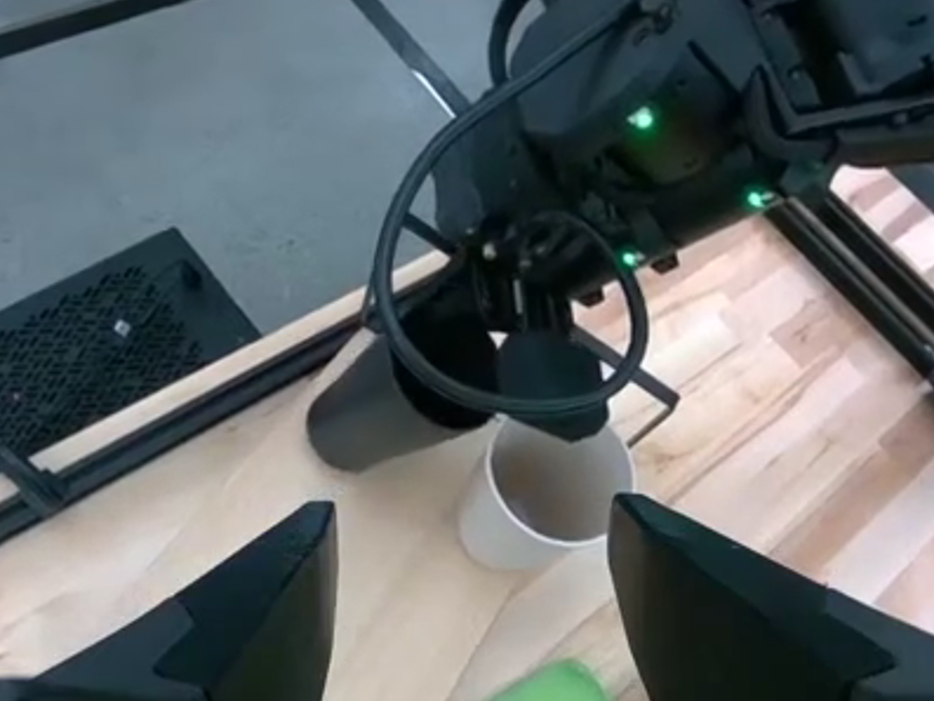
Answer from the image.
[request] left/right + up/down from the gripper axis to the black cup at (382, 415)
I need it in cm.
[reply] The gripper should go 2.1cm left and 10.1cm down.
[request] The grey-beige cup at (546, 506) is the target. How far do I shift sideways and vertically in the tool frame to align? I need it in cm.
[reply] Shift 8.2cm right and 17.6cm down.
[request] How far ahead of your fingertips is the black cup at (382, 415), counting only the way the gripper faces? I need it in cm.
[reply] I'd say 30.6cm.
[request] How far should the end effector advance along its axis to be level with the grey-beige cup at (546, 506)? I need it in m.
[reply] Close to 0.338m.
